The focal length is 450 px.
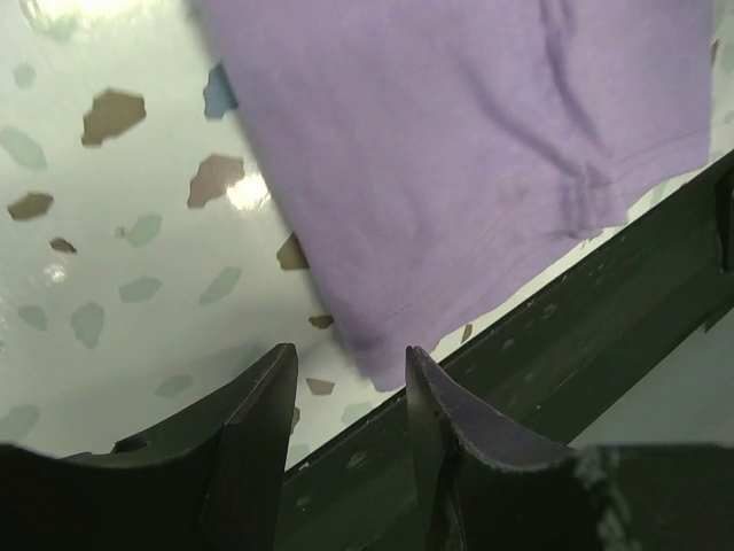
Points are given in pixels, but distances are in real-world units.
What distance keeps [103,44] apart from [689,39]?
26.6cm

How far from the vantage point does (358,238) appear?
16.6cm

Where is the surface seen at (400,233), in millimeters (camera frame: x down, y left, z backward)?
(-18, -10, -175)

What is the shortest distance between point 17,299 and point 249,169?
73 millimetres

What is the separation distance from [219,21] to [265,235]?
0.208 feet

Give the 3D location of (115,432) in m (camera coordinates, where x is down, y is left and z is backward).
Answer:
(0.050, 0.084, -0.144)

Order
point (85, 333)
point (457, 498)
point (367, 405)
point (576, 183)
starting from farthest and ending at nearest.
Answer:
point (576, 183), point (367, 405), point (85, 333), point (457, 498)

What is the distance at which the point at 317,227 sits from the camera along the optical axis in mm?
157

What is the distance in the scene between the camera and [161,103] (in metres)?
0.123

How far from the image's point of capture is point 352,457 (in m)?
0.194

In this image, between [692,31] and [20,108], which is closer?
[20,108]

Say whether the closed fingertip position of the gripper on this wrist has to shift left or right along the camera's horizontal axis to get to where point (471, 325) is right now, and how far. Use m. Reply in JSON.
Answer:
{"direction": "right", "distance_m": 0.054}

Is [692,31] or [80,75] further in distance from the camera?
[692,31]

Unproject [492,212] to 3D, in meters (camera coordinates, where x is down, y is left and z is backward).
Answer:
(-0.029, -0.052, -0.196)

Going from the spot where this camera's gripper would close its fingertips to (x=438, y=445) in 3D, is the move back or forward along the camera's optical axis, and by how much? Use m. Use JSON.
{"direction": "back", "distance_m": 0.070}

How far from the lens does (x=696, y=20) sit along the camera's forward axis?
0.740ft

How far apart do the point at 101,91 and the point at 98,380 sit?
84 millimetres

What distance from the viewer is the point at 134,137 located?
123 mm

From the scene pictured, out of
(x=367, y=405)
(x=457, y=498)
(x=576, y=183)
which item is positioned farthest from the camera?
(x=576, y=183)

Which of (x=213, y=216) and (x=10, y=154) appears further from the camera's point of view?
(x=213, y=216)

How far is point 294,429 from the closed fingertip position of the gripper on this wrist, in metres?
0.052

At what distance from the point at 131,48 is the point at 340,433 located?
0.505 ft

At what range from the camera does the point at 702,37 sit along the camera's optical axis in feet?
0.763

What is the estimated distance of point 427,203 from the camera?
177 millimetres

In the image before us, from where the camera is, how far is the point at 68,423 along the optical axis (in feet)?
0.446

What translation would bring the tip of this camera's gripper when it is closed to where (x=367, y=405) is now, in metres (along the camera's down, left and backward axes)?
(0.030, -0.005, -0.045)

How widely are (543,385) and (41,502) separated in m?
0.244
